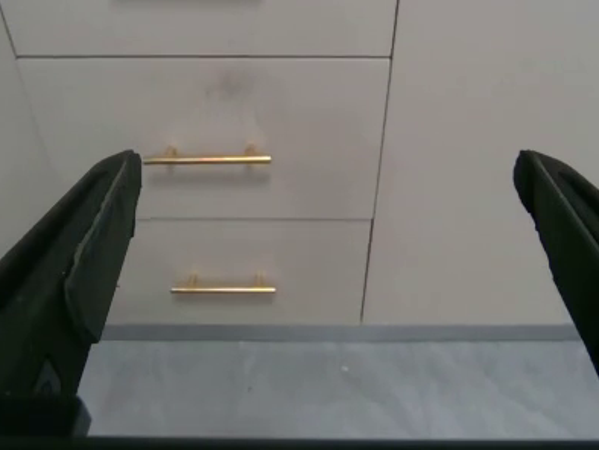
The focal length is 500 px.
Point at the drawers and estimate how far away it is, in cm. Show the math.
Pixel: (190, 101)
Opposite edges: (40, 139), (379, 139)
Apparent span = 379 − 40 = 339 px
Physical span ≈ 40.0 cm
Depth = focal length × physical span / apparent span = 500 × 40.0 / 339 = 59.0 cm
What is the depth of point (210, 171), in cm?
60.6
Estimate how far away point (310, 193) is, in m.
0.624
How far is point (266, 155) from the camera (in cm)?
59.1
